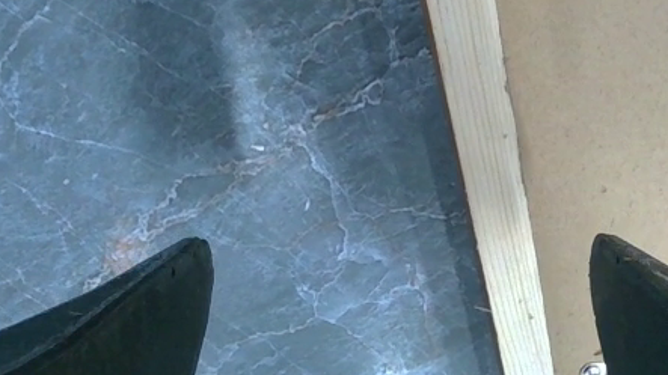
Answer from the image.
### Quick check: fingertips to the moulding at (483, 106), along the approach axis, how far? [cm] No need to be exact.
3 cm

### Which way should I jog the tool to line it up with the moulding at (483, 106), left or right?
Right

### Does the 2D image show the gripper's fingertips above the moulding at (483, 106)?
No

